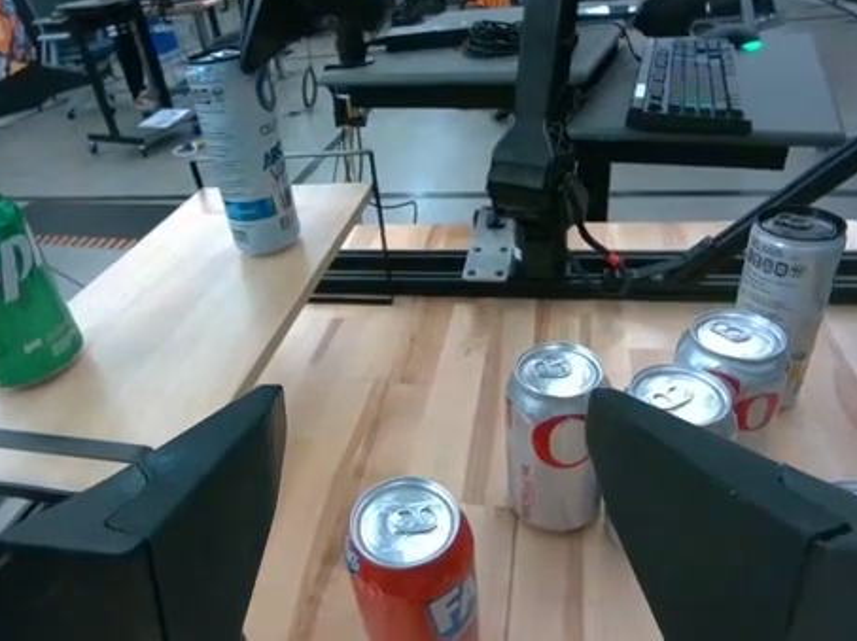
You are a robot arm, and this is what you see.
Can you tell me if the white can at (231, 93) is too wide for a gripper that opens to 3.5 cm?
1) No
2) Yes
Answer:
2
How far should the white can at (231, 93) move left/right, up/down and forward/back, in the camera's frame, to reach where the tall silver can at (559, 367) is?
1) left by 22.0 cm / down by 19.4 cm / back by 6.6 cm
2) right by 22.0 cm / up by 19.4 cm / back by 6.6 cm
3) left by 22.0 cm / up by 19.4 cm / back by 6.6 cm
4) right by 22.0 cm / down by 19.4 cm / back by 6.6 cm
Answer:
4
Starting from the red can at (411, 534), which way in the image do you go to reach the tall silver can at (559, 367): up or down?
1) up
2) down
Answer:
1
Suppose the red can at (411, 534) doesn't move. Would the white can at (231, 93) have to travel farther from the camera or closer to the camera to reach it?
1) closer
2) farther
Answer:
1
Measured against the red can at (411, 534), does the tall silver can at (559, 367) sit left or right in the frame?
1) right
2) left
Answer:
1
